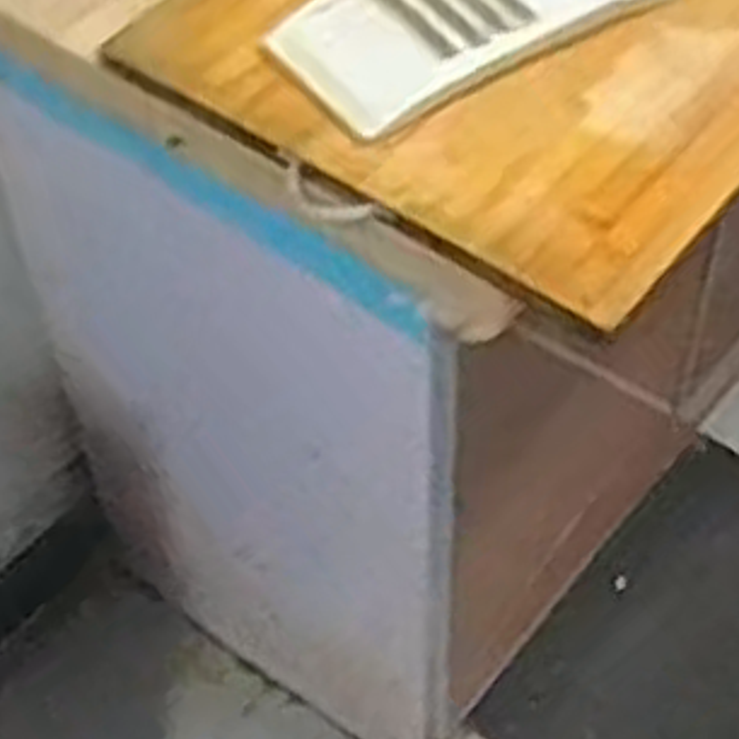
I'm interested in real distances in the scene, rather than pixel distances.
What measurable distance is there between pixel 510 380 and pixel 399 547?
483mm

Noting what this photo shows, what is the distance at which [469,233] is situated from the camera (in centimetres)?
79.4

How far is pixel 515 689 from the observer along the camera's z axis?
4.603ft

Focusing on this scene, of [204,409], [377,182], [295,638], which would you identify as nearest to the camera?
[377,182]

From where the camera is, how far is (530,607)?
145.1 centimetres

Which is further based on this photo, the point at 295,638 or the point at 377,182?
the point at 295,638

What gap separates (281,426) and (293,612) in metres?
0.26

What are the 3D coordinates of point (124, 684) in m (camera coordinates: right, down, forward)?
(-0.236, 0.307, 1.416)

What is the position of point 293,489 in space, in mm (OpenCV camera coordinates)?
(-57, 93, 1117)

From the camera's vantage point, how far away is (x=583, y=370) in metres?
1.57

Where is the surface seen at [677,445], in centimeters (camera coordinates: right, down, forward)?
(34.7, 8.5, 158.9)

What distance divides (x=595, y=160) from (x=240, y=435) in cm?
41.0

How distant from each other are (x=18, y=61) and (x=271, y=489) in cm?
36.9

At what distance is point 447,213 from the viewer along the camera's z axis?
2.625ft

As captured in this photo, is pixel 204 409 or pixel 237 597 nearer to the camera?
pixel 204 409

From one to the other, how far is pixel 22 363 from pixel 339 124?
55.6 centimetres

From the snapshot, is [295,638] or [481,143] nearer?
[481,143]

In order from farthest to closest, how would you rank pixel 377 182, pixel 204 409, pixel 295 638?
pixel 295 638, pixel 204 409, pixel 377 182

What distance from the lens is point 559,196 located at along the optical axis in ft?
2.67

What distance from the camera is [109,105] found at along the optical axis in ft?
3.02

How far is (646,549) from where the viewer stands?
152.2 centimetres

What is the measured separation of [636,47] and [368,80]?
0.17 metres

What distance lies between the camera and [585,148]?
2.751ft
